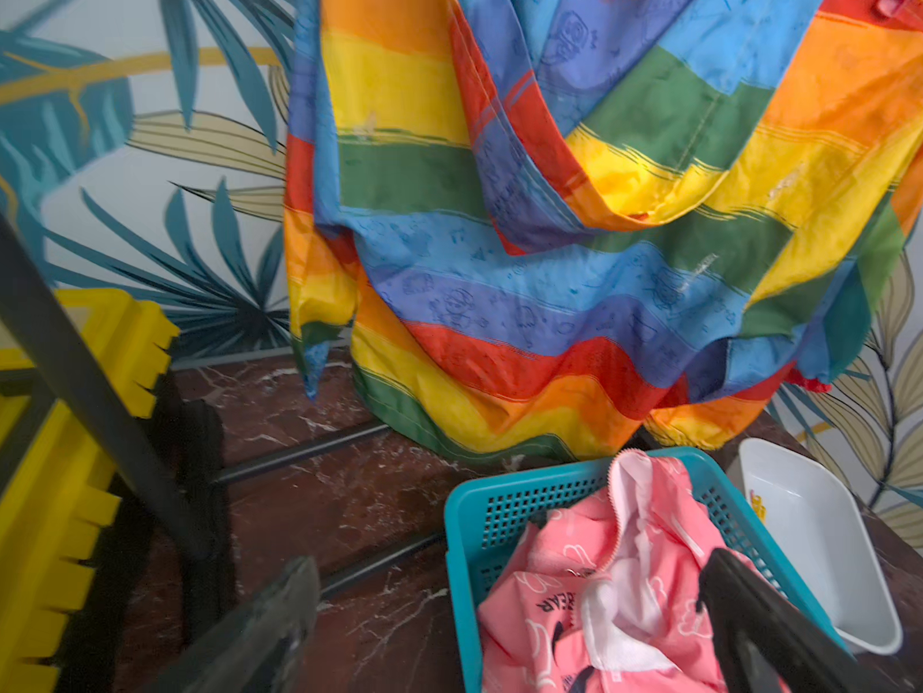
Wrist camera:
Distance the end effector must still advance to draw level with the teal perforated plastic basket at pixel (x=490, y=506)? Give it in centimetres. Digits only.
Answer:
23.3
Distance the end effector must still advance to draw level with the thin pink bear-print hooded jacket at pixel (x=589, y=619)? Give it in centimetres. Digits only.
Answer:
10.0
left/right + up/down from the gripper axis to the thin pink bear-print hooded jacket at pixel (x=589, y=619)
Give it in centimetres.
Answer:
right: 5.6 and down: 19.7
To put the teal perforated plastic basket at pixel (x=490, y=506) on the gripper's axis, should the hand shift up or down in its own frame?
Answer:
down
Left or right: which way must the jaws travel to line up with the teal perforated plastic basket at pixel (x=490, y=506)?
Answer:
left
